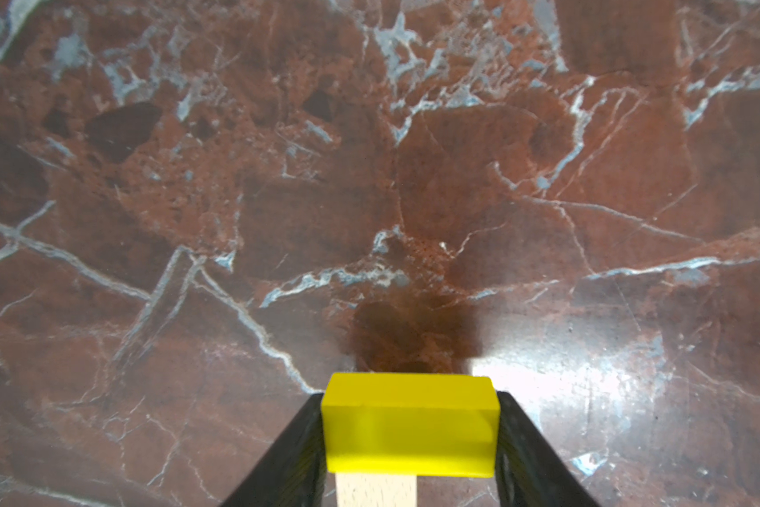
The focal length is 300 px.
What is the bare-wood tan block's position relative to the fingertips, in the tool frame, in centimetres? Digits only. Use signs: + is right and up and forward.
-1.2, -3.5, -0.5
